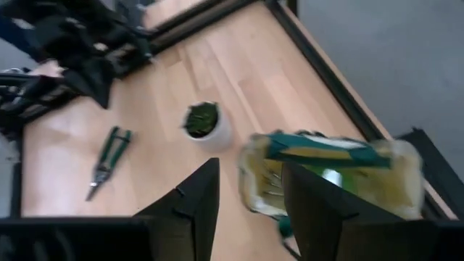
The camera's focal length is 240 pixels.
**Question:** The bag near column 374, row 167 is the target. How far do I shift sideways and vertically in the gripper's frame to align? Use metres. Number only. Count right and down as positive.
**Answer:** (0.133, 0.062)

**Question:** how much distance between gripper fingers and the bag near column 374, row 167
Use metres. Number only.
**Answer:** 0.182

